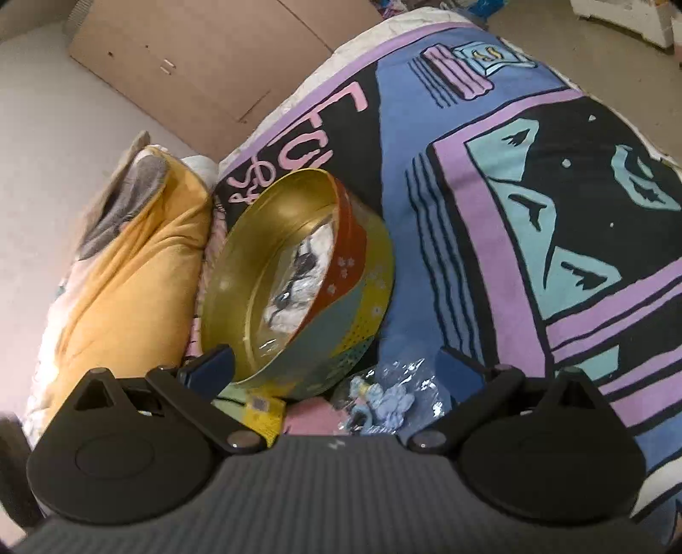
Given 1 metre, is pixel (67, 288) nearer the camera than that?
Yes.
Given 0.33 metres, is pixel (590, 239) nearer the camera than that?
Yes.
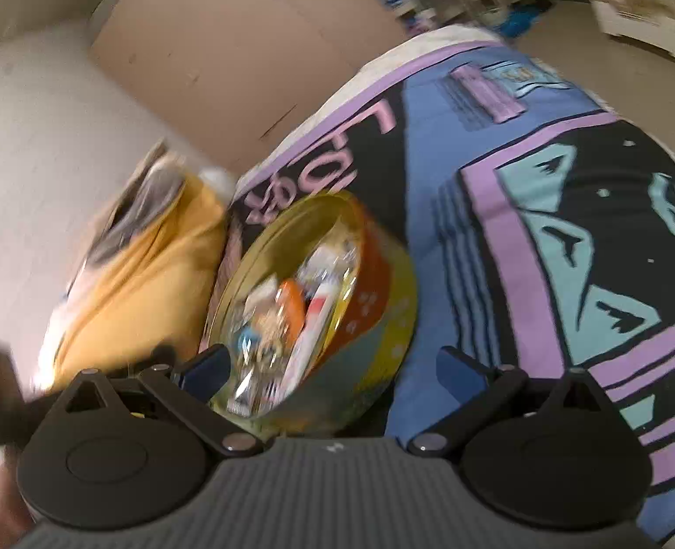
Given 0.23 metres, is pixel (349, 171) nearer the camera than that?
No.
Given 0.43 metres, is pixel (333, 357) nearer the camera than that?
Yes.
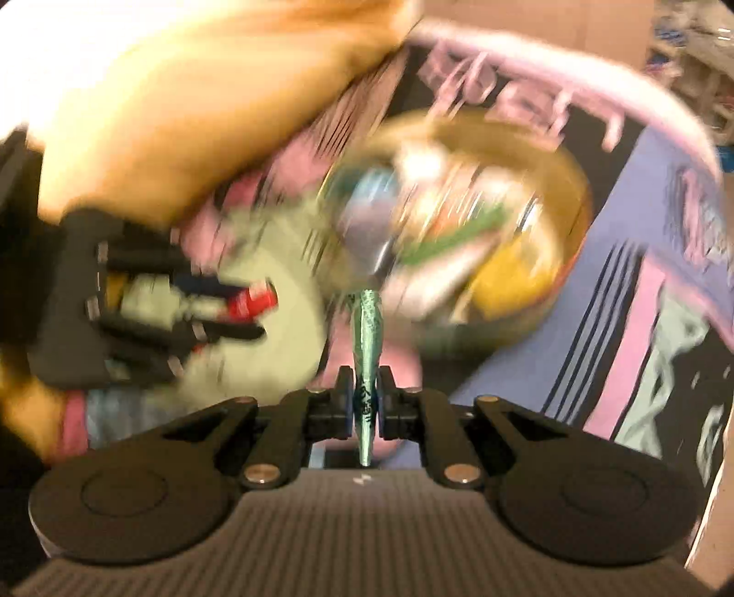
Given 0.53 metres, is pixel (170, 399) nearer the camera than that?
Yes.
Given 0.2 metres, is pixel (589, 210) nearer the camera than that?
No.
